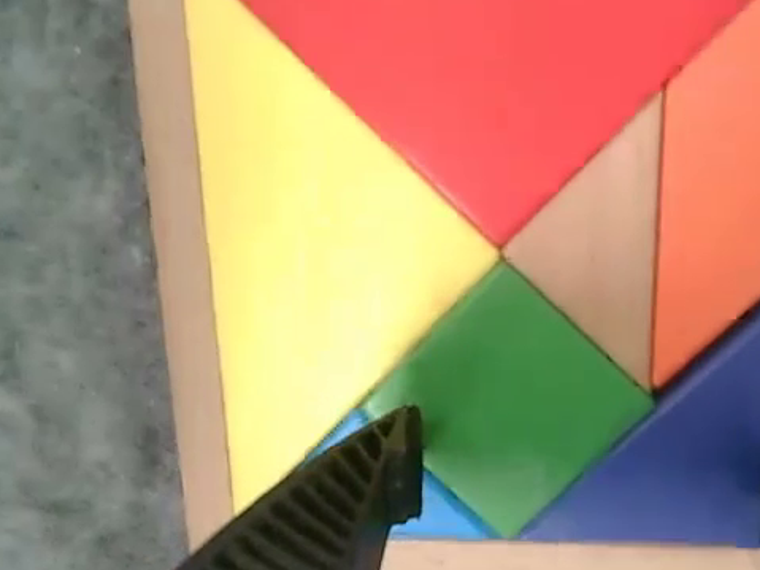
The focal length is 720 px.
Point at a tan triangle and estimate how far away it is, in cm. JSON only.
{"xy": [592, 256], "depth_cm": 12.5}
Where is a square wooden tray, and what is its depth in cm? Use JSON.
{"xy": [184, 256], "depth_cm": 13.7}
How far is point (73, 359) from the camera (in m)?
0.15
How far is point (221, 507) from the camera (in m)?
0.15
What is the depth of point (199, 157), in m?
0.13
